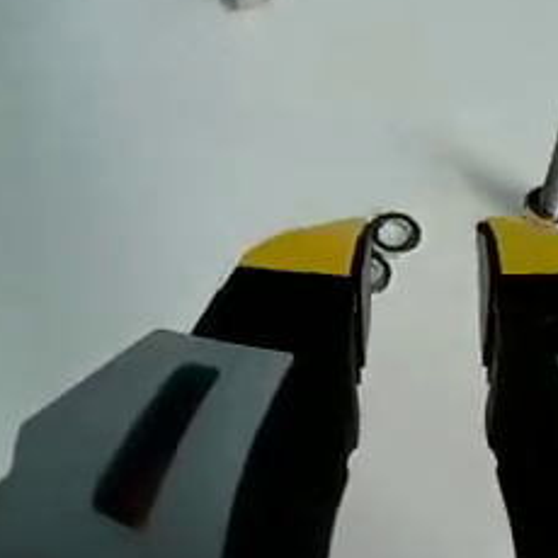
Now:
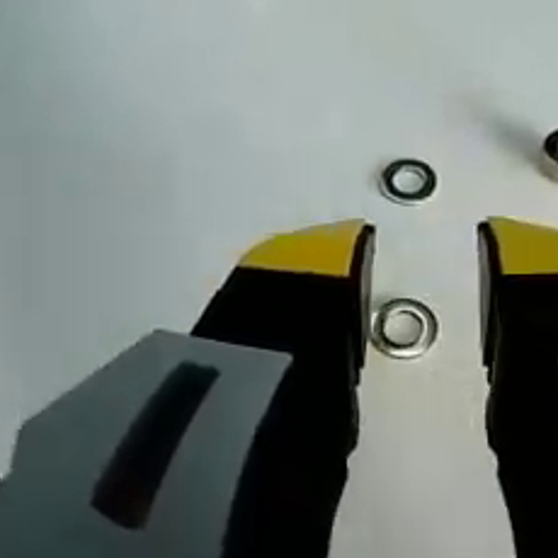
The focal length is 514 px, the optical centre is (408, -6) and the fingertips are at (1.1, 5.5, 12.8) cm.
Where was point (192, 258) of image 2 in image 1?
[182, 296]
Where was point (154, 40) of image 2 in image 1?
[146, 87]
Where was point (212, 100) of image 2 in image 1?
[202, 149]
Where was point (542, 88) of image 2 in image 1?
[524, 143]
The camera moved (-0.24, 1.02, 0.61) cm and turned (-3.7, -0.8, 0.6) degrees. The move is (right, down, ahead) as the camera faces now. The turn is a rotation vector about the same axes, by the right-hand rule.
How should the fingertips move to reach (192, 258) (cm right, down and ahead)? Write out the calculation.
Same point in image 1: (182, 296)
Lens distortion: too large to triangulate
Depth by eye ≈ 13.4 cm
Right of the camera ≈ -6.7 cm
Down from the camera ≈ 8.2 cm
From the fingertips = (right, down, depth) − fingertips = (-6.7, 8.2, 13.4) − (1.1, 5.5, 12.8) = (-7.8, 2.7, 0.6) cm
Between the fingers? no
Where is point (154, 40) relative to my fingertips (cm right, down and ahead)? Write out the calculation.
Same point in image 1: (146, 87)
Lens distortion: too large to triangulate
Depth by eye ≈ 22.5 cm
Right of the camera ≈ -12.3 cm
Down from the camera ≈ 2.2 cm
From the fingertips = (right, down, depth) − fingertips = (-12.3, 2.2, 22.5) − (1.1, 5.5, 12.8) = (-13.4, -3.3, 9.7) cm
Between the fingers? no
